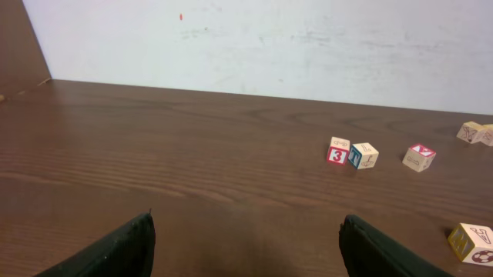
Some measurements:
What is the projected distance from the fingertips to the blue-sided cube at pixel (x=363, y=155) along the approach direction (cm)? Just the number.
25.2
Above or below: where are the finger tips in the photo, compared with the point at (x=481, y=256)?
above
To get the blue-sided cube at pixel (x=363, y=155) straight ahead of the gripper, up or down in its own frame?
down
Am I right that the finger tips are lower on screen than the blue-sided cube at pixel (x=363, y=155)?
yes
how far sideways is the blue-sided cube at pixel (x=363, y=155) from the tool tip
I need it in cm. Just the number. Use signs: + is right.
17.1
